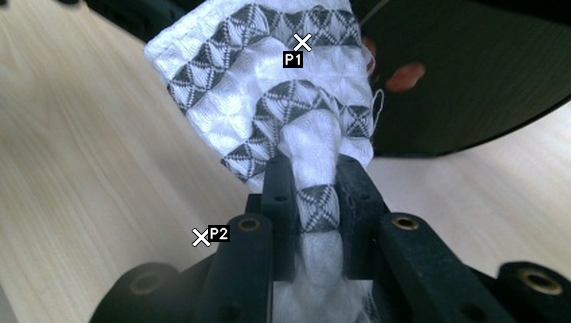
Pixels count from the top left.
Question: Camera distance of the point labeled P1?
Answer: 0.096 metres.

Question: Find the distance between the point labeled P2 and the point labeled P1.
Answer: They're about 0.149 metres apart.

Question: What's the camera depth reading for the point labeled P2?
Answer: 0.197 metres, roughly.

